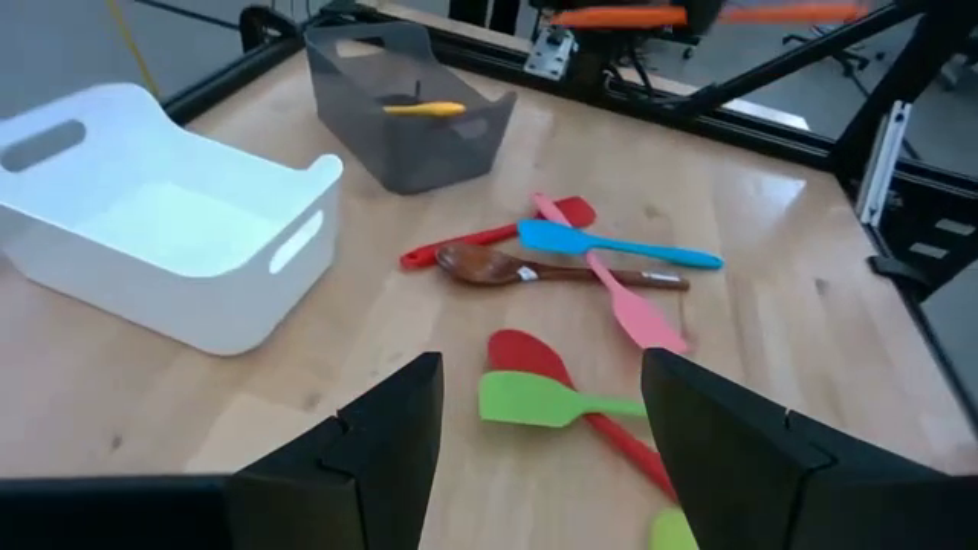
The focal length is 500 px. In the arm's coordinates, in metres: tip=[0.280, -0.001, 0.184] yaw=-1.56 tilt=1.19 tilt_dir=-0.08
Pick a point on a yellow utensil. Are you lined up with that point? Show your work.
Yellow utensil: pixel (439, 107)
Spot straight below the gripper: below the image
Gap right in the image ~ -0.037 m
Gap up in the image ~ 0.317 m
Image right, in the arm's axes = (cos(yaw), sin(yaw)) = (cos(-1.56), sin(-1.56)) = (0.011, -1.000)
Image up, in the arm's axes = (-sin(yaw), cos(yaw)) = (1.000, 0.011)
Move = gap right * image right + gap up * image up = -0.037 * (0.011, -1.000) + 0.317 * (1.000, 0.011) = (0.317, 0.040) m
Target = tip + move = (0.280, -0.001) + (0.317, 0.040) = (0.597, 0.039) m
Length of the move = sqrt(0.317**2 + 0.040**2) = 0.320 m
Lined up (within 0.02 m)? 0.320 >= 0.02, so no
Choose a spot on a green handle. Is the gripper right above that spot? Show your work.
Green handle: pixel (596, 404)
Spot straight below the gripper: below the image
Gap right in the image ~ 0.090 m
Gap up in the image ~ 0.110 m
Image right, in the arm's axes = (cos(yaw), sin(yaw)) = (cos(-1.56), sin(-1.56)) = (0.011, -1.000)
Image up, in the arm's axes = (-sin(yaw), cos(yaw)) = (1.000, 0.011)
Move = gap right * image right + gap up * image up = 0.090 * (0.011, -1.000) + 0.110 * (1.000, 0.011) = (0.111, -0.089) m
Target = tip + move = (0.280, -0.001) + (0.111, -0.089) = (0.391, -0.090) m
Length of the move = sqrt(0.111**2 + (-0.089)**2) = 0.142 m
Lined up (within 0.02 m)? 0.142 >= 0.02, so no
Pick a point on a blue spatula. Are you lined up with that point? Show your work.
Blue spatula: pixel (544, 236)
Spot straight below the gripper: below the image
Gap right in the image ~ 0.064 m
Gap up in the image ~ 0.257 m
Image right, in the arm's axes = (cos(yaw), sin(yaw)) = (cos(-1.56), sin(-1.56)) = (0.011, -1.000)
Image up, in the arm's axes = (-sin(yaw), cos(yaw)) = (1.000, 0.011)
Move = gap right * image right + gap up * image up = 0.064 * (0.011, -1.000) + 0.257 * (1.000, 0.011) = (0.258, -0.061) m
Target = tip + move = (0.280, -0.001) + (0.258, -0.061) = (0.538, -0.062) m
Length of the move = sqrt(0.258**2 + (-0.061)**2) = 0.265 m
Lined up (within 0.02 m)? 0.265 >= 0.02, so no
